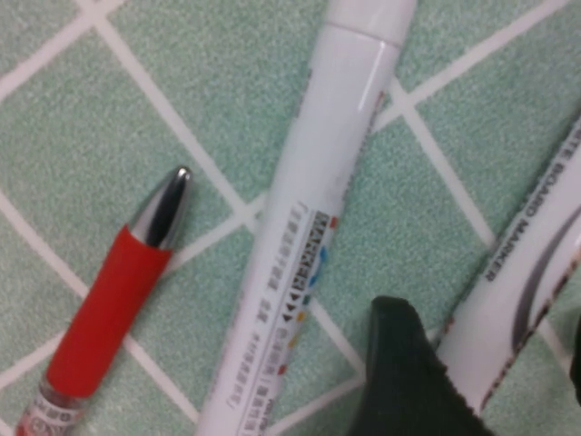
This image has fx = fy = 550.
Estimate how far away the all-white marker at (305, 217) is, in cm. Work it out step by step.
Real span ≈ 1.5 cm
Opposite edges: (265, 204), (336, 228)
Apparent span = √((336 − 265)² + (228 − 204)²) = 75 px
Depth = focal length × real span / apparent span = 550 × 1.5 / 75 = 11.0 cm
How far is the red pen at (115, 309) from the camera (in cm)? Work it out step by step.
Real span ≈ 1.0 cm
Opposite edges: (87, 293), (133, 319)
Apparent span = √((133 − 87)² + (319 − 293)²) = 53 px
Depth = focal length × real span / apparent span = 550 × 1.0 / 53 = 10.4 cm
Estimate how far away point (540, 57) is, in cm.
10.1
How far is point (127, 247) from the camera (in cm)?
10.6
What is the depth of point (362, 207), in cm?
11.0
